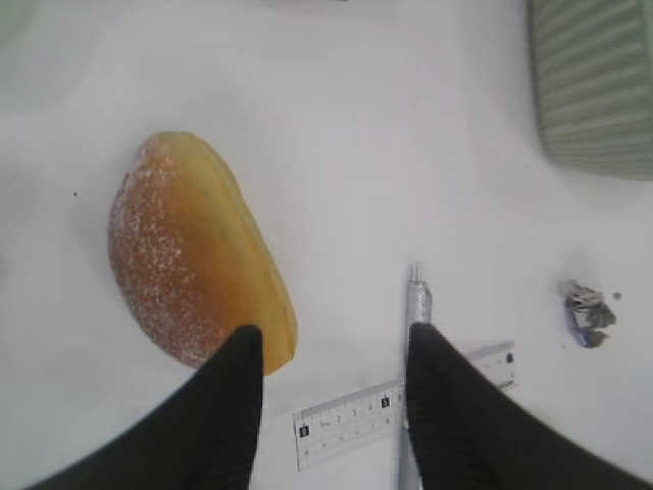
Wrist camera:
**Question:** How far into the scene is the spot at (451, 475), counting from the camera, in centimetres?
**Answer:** About 8.6cm from the camera.

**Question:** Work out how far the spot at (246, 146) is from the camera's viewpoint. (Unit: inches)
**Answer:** Somewhere near 10.5in.

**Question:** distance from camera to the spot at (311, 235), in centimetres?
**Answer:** It's about 28.0cm away.

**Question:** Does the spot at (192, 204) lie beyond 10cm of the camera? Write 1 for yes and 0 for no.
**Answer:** 1

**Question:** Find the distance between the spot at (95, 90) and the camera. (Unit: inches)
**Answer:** Maybe 9.5in.

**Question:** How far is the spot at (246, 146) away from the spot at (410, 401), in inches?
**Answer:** My estimate is 7.2in.

